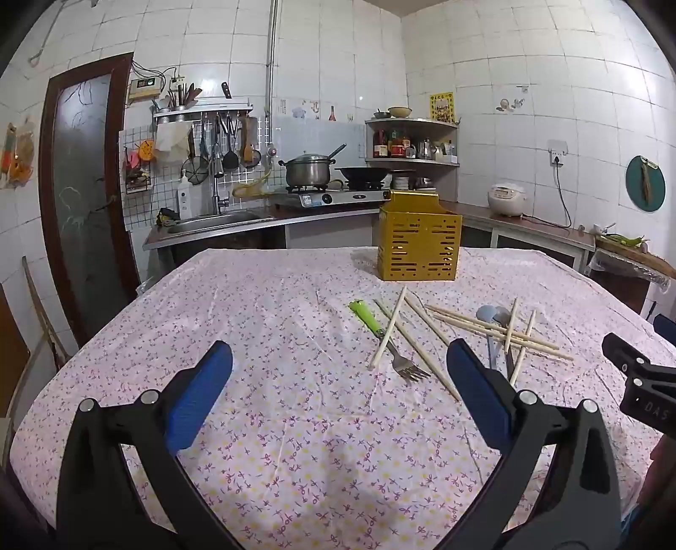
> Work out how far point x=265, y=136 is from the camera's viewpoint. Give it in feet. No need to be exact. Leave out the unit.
5
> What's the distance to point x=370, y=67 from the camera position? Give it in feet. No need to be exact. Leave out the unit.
6
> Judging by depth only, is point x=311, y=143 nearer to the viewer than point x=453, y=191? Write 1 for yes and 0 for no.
1
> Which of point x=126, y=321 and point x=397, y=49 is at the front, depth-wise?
point x=126, y=321
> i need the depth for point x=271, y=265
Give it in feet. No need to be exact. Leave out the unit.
2
